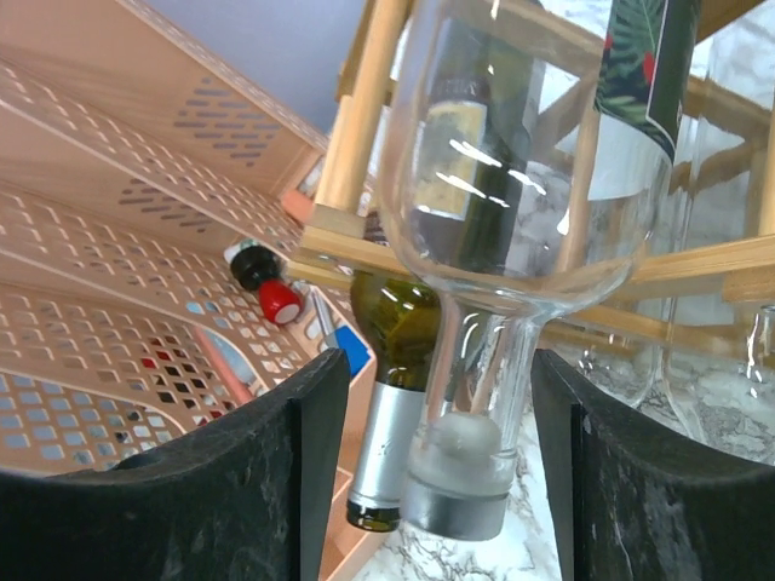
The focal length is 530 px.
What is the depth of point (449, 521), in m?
0.151
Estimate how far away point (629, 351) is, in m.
0.352
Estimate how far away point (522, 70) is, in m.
0.144
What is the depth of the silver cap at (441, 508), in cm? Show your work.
Physical size ≈ 3.1 cm
Endpoints: (402, 501), (503, 521)
Apparent size = √((503 − 402)² + (521 − 501)²) = 103 px
Depth = focal length × physical size / apparent size = 530 × 3.1 / 103 = 16.0 cm
